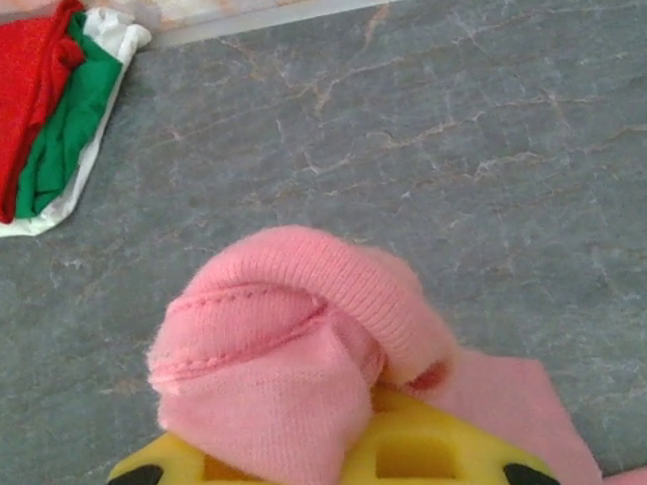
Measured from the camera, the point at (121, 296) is 16.4 inches away.
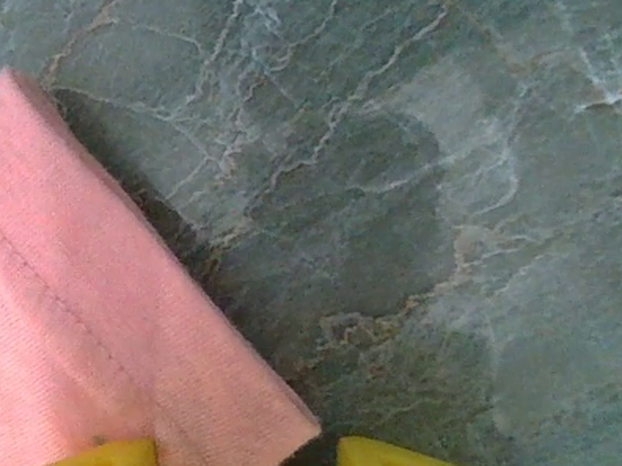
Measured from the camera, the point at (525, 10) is 3.5 inches away.
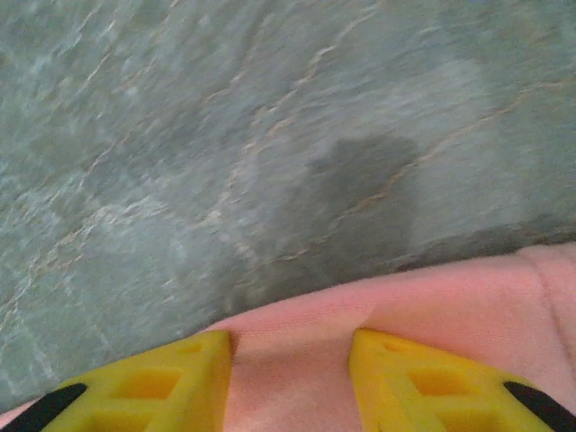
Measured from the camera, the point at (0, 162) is 4.2 inches away.
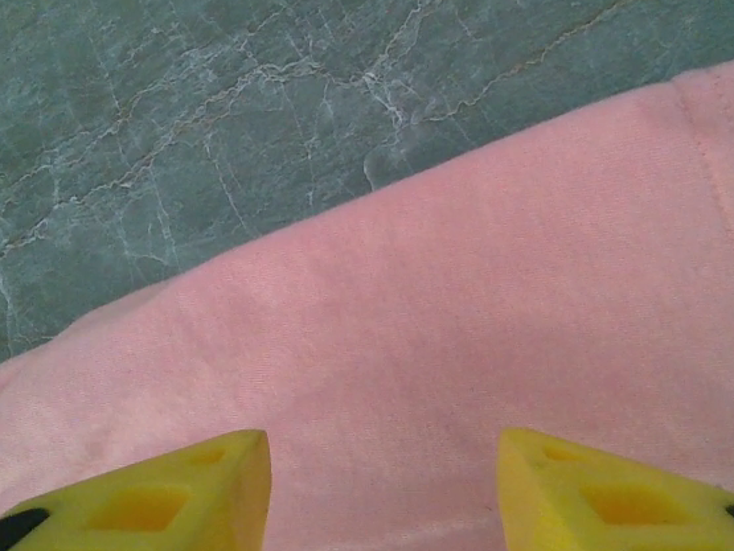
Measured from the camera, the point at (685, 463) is 4.4 inches away.
